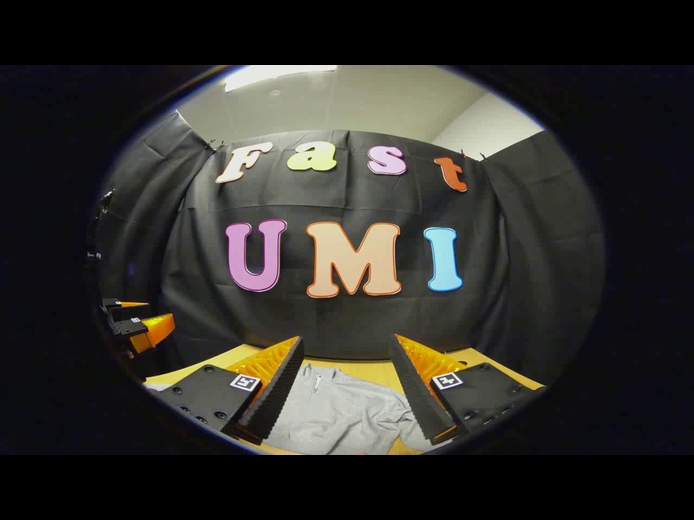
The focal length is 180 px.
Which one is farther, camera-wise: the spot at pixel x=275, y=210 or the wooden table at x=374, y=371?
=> spot at pixel x=275, y=210
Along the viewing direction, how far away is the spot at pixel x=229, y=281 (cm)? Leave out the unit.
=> 59.8
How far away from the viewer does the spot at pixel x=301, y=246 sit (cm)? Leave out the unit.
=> 64.4
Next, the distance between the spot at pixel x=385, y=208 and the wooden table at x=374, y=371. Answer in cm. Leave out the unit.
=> 73.6
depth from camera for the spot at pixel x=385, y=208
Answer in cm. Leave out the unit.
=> 68.4
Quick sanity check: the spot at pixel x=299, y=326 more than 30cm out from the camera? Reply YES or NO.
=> YES
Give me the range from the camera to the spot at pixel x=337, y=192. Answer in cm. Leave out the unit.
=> 67.0
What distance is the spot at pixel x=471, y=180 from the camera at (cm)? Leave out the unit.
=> 72.9
